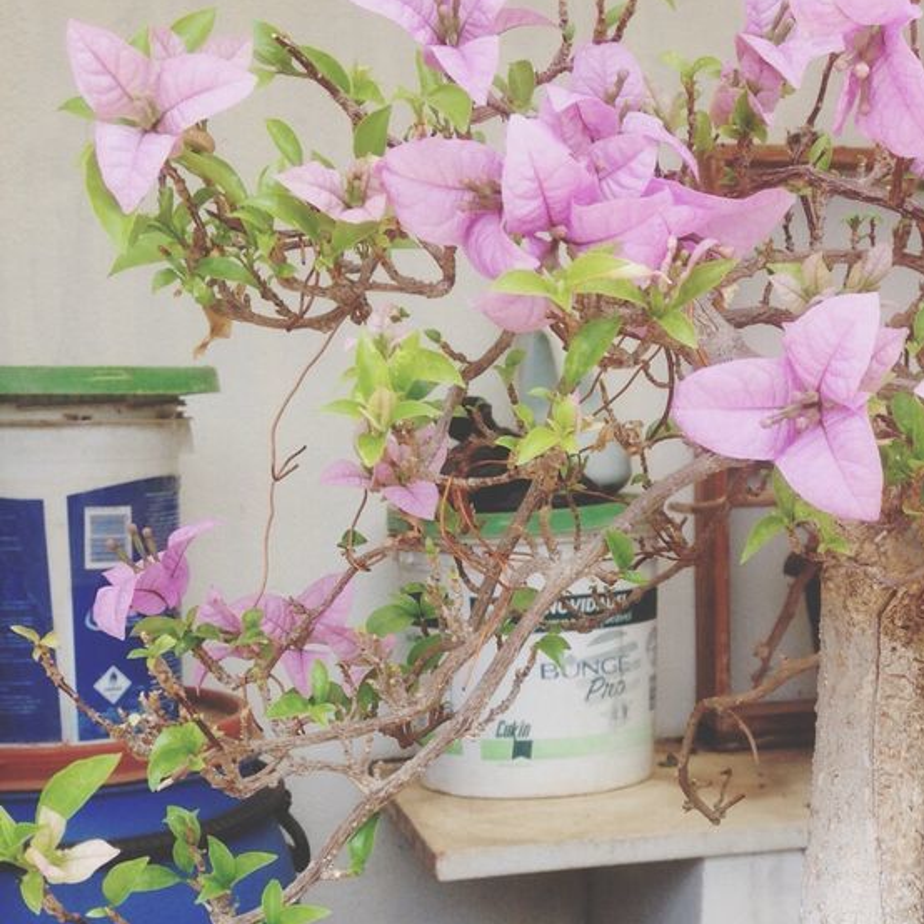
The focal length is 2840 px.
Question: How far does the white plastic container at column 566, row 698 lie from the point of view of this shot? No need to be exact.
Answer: 1.6 m.

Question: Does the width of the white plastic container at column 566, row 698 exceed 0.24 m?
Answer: Nope.

